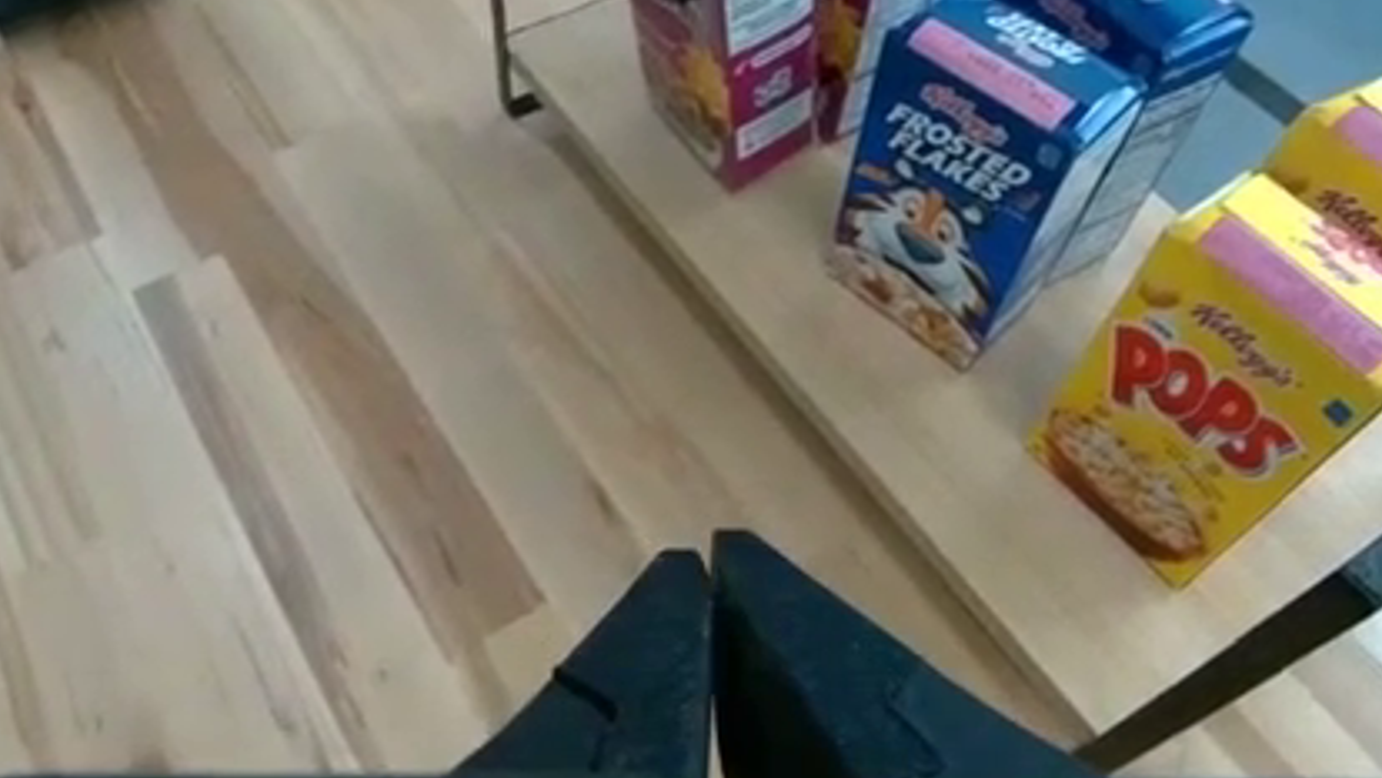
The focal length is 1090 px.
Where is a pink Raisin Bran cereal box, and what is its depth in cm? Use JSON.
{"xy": [726, 41], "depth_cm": 39.7}
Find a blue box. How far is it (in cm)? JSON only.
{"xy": [999, 118], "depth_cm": 33.4}
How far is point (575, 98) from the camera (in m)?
0.506
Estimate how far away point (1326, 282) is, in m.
0.286
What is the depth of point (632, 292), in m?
0.501
